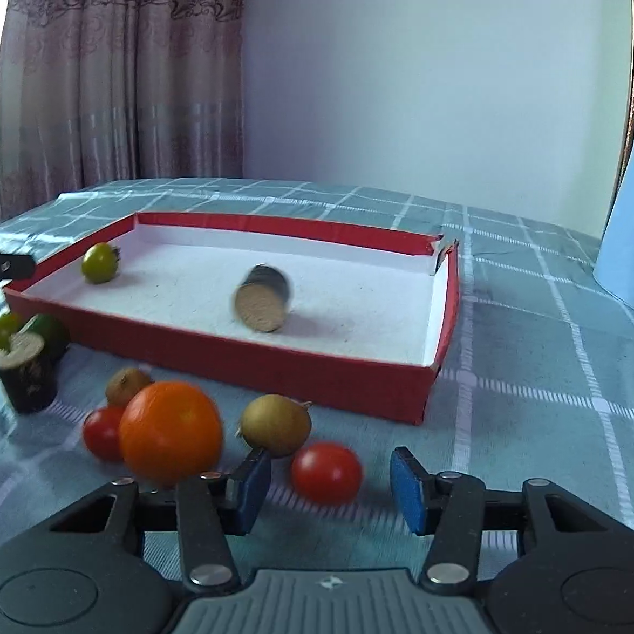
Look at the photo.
Q: If the green round fruit at 102,259 were mistakenly moved to exactly where the red cherry tomato at 327,471 is, would it shift to the left or right?
A: Right.
Q: Would a robot that believes the red cherry tomato at 327,471 is further right than the green round fruit at 102,259 in this view be mistaken?
A: No.
Q: If a depth map placed the dark cut cylinder at 260,302 at the distance where the red cherry tomato at 327,471 really is, would the mapped distance for the dark cut cylinder at 260,302 be too low or too high?
A: Too low.
